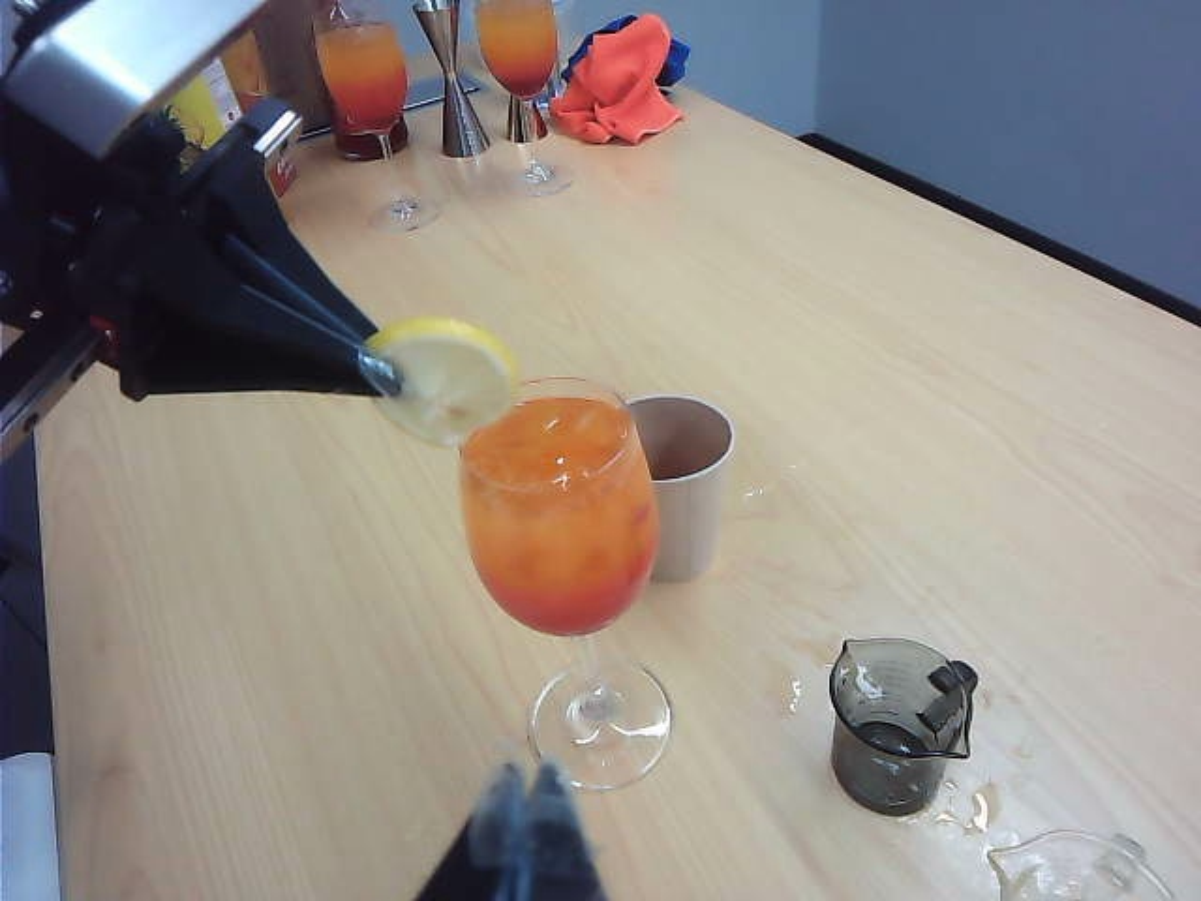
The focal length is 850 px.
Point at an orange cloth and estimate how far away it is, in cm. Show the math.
Position in the image: (610, 98)
Opposite edges: (554, 115), (660, 69)
Apparent size = √((660 − 554)² + (115 − 69)²) = 116 px
Real size ≈ 14.1 cm
Depth = focal length × real size / apparent size = 850 × 14.1 / 116 = 103.3 cm
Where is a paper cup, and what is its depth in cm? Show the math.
Position in the image: (685, 432)
Opposite edges: (678, 396), (702, 571)
Apparent size = √((702 − 678)² + (571 − 396)²) = 177 px
Real size ≈ 10.4 cm
Depth = focal length × real size / apparent size = 850 × 10.4 / 177 = 49.9 cm
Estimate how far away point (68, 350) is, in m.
0.25
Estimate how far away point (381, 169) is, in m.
1.02
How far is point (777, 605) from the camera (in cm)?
48.8
